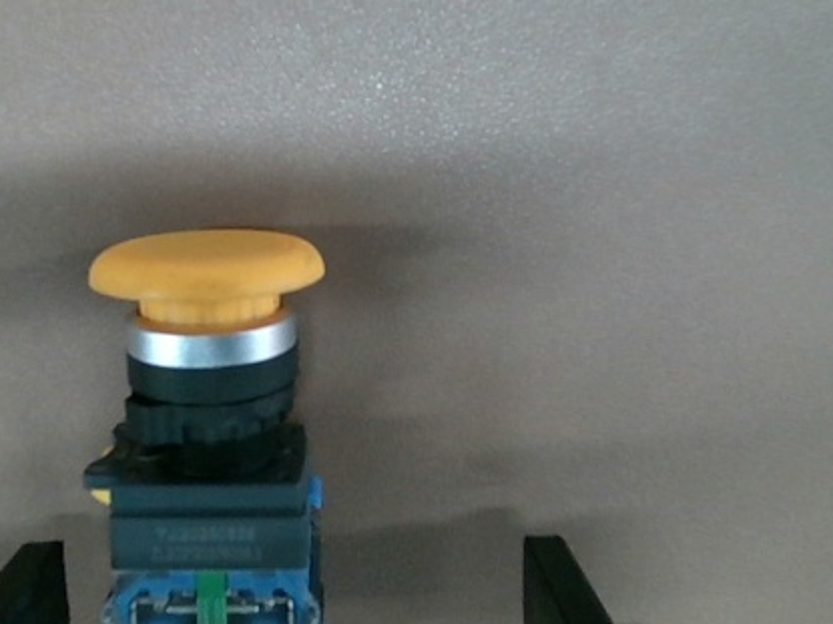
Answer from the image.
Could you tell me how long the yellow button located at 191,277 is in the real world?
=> Roughly 0.039 metres.
